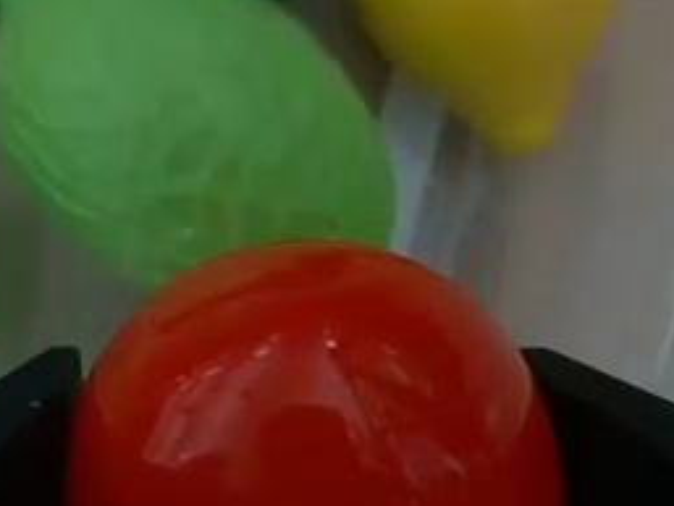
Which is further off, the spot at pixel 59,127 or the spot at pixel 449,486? the spot at pixel 59,127
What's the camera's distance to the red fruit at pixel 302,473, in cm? roughly 7.0 centimetres
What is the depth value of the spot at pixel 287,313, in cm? roughly 7.5 centimetres
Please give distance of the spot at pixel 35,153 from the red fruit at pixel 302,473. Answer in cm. roughly 5.4 centimetres
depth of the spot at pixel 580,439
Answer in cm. roughly 9.2 centimetres
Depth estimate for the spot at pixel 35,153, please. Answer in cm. roughly 9.9 centimetres
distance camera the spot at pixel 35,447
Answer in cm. roughly 8.2 centimetres
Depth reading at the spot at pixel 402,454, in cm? roughly 7.2 centimetres
